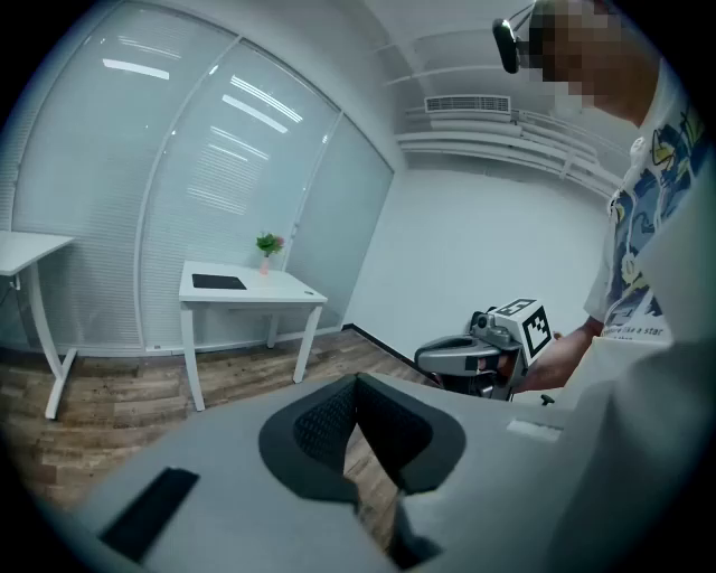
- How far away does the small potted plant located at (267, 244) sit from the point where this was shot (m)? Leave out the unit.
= 1.09
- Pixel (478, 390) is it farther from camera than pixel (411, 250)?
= no
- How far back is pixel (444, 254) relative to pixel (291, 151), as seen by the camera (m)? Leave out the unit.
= 0.77
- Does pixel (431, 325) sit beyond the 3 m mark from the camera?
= no
